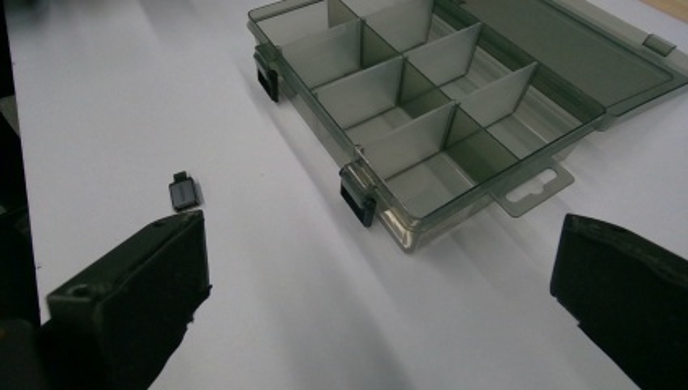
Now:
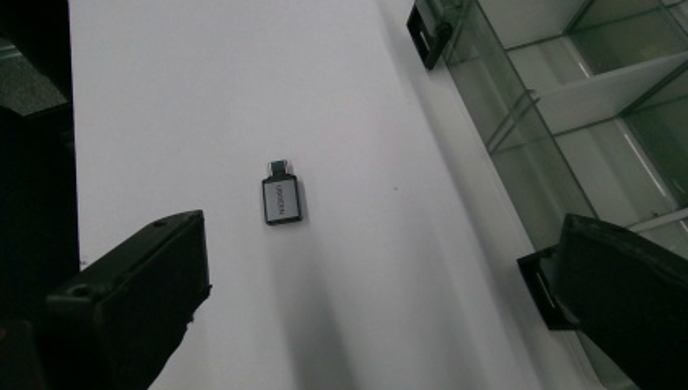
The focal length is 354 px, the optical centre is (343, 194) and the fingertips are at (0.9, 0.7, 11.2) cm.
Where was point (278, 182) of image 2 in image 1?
[179, 183]
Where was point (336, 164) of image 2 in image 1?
[221, 168]
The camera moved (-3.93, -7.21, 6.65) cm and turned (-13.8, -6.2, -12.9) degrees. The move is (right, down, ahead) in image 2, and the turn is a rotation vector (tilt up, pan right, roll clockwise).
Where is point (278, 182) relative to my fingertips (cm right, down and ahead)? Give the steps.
Same point in image 1: (179, 183)
Lens distortion: small
With the camera's turn undone = (179, 183) rotated by (13.8, 6.2, 12.9) degrees = (233, 65)
Shift in y = 65 - 182 = -117 px
Pixels from centre = 65 - 194 = -129 px
Depth = (focal length * move down - pixels from centre * move ahead) / shift = (354 * (-7.21) - (-129) * 6.65) / (-117) = (-2552.34 - (-857.85)) / (-117) = -1694.49 / (-117) = 14.5 cm
Right of the camera = (x - centre x) * depth / focal length = (278 - 343) * 14.5 / 354 = -2.7 cm
Down from the camera = (y - centre y) * depth / focal length = (182 - 194) * 14.5 / 354 = -0.5 cm
From the fingertips = (right, down, depth) - fingertips = (-2.7, -0.5, 14.5) - (0.9, 0.7, 11.2) = (-3.6, -1.2, 3.3) cm
Between the fingers? no
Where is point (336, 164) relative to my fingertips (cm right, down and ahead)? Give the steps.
Same point in image 1: (221, 168)
Lens distortion: small
With the camera's turn undone = (221, 168) rotated by (13.8, 6.2, 12.9) degrees = (275, 58)
Shift in y = 58 - 164 = -106 px
Pixels from centre = 58 - 194 = -136 px
Depth = (focal length * move down - pixels from centre * move ahead) / shift = (354 * (-7.21) - (-136) * 6.65) / (-106) = (-2552.34 - (-904.4)) / (-106) = -1647.94 / (-106) = 15.5 cm
Right of the camera = (x - centre x) * depth / focal length = (336 - 343) * 15.5 / 354 = -0.3 cm
Down from the camera = (y - centre y) * depth / focal length = (164 - 194) * 15.5 / 354 = -1.3 cm
From the fingertips = (right, down, depth) - fingertips = (-0.3, -1.3, 15.5) - (0.9, 0.7, 11.2) = (-1.2, -2.0, 4.3) cm
Between the fingers? no
